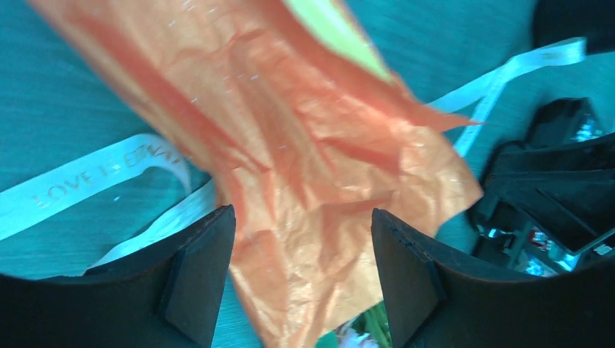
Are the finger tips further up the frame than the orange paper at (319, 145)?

no

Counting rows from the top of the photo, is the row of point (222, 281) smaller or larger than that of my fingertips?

larger

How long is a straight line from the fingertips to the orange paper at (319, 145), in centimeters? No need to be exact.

roughly 9 centimeters

